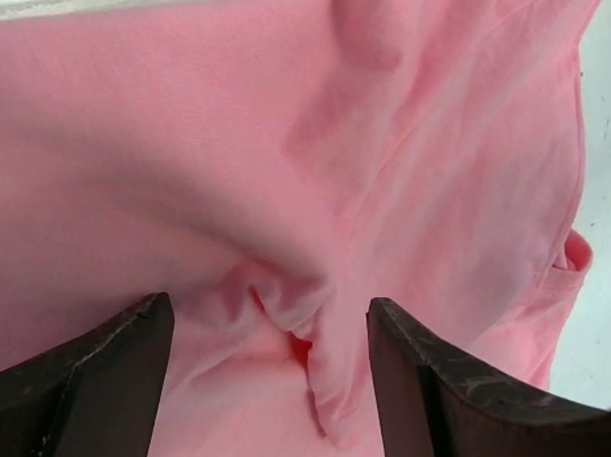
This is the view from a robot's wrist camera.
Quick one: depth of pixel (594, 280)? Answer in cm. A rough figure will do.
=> 41 centimeters
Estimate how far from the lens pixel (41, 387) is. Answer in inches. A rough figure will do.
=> 3 inches
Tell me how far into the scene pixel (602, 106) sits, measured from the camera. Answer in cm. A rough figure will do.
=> 33 centimeters
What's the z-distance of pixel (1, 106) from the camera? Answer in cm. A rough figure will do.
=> 11 centimeters
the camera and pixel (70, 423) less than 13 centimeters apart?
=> yes
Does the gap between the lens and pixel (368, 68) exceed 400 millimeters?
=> no
